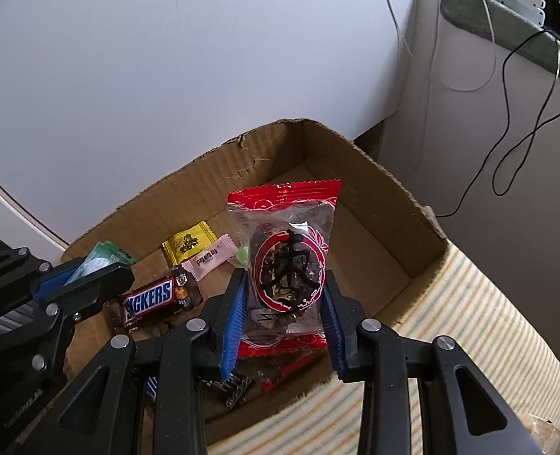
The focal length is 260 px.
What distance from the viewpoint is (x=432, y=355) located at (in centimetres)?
6.5

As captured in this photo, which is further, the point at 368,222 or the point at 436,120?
the point at 436,120

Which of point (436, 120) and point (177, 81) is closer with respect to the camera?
point (177, 81)

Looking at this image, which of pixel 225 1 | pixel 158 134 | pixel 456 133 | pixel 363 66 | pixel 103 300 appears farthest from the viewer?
pixel 456 133

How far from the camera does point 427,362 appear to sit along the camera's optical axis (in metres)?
0.06

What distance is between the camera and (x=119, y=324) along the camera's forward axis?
17.1cm

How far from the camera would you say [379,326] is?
7.7 centimetres

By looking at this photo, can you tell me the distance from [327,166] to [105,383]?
0.22 meters

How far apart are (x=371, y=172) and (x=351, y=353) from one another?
136mm

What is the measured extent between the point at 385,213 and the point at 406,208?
26mm

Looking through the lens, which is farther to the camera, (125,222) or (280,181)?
(280,181)

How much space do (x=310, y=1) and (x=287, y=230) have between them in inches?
10.13

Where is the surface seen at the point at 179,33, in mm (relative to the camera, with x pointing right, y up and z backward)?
(-82, 155, -149)

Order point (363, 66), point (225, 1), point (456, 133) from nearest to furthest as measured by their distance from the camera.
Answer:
point (225, 1), point (363, 66), point (456, 133)

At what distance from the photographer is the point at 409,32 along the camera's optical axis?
310mm

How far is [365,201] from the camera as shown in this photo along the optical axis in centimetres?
19.5

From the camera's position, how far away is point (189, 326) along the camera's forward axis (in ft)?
0.25

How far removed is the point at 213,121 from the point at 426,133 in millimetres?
444

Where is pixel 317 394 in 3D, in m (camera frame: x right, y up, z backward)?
(0.027, -0.120, -0.152)

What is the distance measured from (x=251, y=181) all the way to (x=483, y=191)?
47.8 cm

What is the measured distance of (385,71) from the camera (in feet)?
1.17

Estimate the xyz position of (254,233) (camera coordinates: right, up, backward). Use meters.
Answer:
(-0.011, -0.003, -0.108)

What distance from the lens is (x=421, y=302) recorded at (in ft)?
0.57
